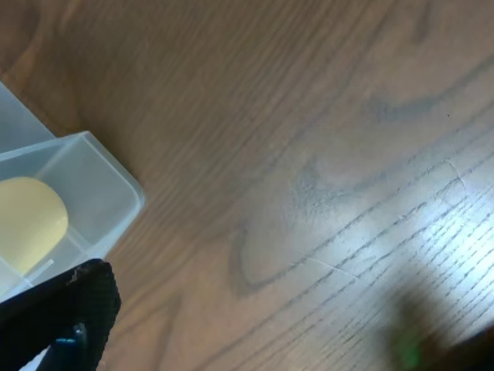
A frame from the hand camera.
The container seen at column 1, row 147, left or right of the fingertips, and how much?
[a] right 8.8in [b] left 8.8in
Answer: b
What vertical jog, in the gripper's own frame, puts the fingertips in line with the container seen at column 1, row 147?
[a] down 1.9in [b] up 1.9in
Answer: a
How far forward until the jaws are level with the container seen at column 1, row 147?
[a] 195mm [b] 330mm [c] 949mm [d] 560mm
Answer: a
